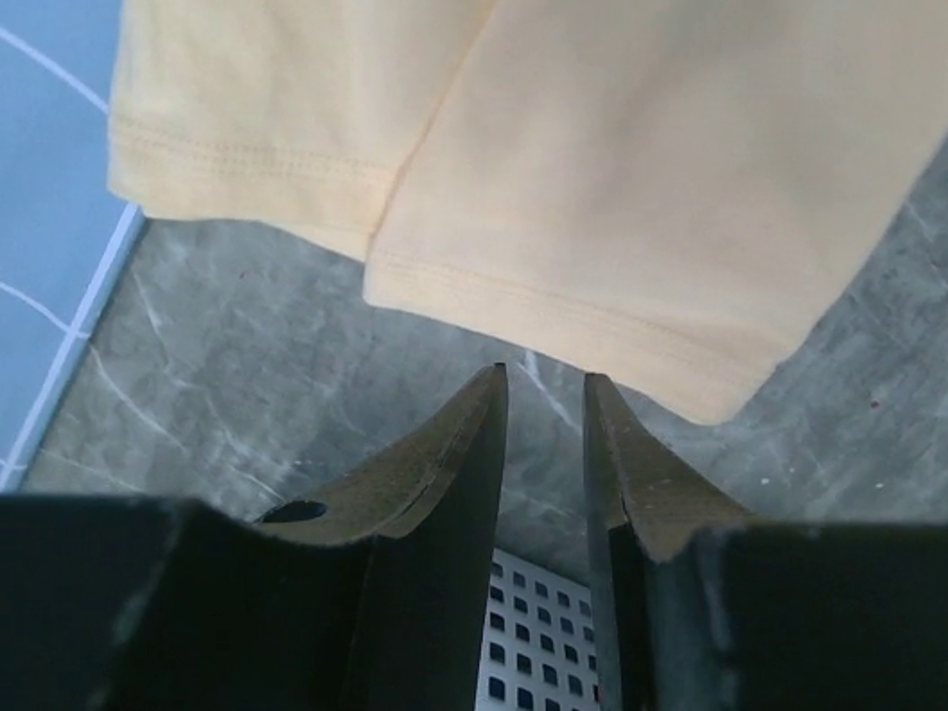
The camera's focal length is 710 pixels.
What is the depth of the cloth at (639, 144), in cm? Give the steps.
Actual size ≈ 23.0 cm
Edges: (112, 144), (938, 144)
Size in pixels = 938 − 112 = 826 px
Depth = focal length × actual size ÷ size in pixels = 710 × 23.0 ÷ 826 = 19.8 cm
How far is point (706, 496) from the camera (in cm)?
8.3
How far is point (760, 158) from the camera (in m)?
0.193
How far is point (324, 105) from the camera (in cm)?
19.2
